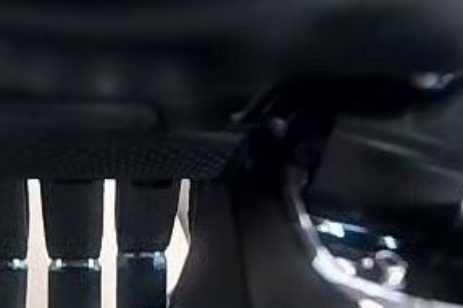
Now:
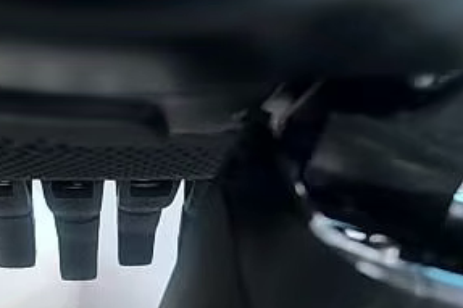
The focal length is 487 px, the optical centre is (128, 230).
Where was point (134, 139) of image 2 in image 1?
on the gripper
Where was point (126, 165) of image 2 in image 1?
on the gripper
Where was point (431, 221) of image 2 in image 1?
on the gripper
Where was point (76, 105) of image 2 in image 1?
on the gripper
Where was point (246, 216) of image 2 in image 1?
on the gripper
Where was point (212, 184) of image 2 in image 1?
on the gripper
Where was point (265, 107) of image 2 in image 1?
on the gripper
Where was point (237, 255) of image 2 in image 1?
on the gripper
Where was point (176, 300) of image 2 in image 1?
on the gripper
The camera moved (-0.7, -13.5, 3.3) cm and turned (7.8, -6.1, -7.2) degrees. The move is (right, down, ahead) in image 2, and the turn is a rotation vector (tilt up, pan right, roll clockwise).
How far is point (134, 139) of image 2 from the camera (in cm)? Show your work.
Same point in image 1: it moves with the camera, so can't triangulate
Depth ≈ 6.8 cm
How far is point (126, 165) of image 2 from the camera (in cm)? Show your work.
Same point in image 1: it moves with the camera, so can't triangulate
Depth ≈ 7.9 cm
